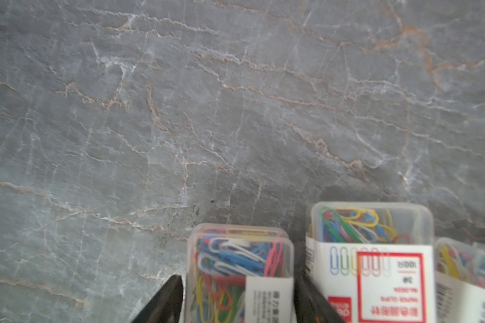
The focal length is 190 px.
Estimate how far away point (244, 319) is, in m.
0.079
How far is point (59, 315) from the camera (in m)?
0.115
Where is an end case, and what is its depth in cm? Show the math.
Position in the image: (234, 255)
Opposite edges: (186, 282), (293, 283)
Size in pixels = sqrt((293 - 186)**2 + (283 - 282)**2) = 107 px
True size ~ 4.7 cm
Distance = focal length * true size / size in pixels = 190 * 4.7 / 107 = 8.3 cm
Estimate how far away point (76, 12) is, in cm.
12.8
